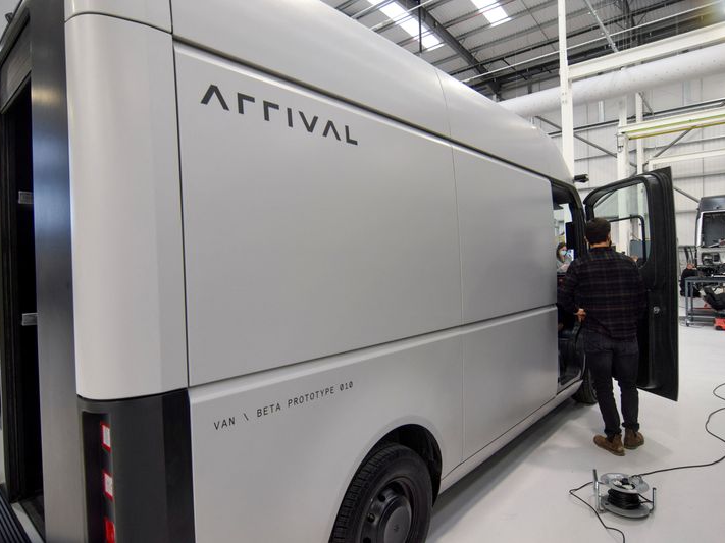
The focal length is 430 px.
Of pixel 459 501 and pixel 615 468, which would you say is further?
pixel 615 468

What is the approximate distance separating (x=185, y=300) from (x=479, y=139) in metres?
1.84

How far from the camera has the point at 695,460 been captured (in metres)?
3.07

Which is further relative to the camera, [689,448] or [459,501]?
[689,448]

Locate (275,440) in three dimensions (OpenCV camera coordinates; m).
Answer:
(-0.27, 0.52, 1.31)

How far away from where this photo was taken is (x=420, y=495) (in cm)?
193

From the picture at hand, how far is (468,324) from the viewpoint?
224 cm

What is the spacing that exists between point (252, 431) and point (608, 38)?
10.6 meters

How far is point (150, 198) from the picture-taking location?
1015mm

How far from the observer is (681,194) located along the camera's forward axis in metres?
16.3

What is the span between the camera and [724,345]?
22.2ft

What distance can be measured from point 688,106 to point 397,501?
1780cm

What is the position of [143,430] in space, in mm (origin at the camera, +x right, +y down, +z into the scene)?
(-530, 384, 1018)

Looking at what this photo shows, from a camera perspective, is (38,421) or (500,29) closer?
(38,421)

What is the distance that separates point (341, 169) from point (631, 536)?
2.33 meters

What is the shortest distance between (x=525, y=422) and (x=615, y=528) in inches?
28.7

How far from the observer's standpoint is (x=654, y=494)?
2.45 m

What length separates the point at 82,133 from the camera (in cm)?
98

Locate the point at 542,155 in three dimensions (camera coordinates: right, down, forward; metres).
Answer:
(1.27, -0.82, 3.11)

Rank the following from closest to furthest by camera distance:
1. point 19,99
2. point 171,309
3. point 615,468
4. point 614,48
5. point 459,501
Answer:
point 171,309 < point 19,99 < point 459,501 < point 615,468 < point 614,48

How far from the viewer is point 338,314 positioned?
1.50 m

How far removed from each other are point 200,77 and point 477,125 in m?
1.62

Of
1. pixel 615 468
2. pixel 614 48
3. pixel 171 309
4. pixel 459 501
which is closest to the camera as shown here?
pixel 171 309
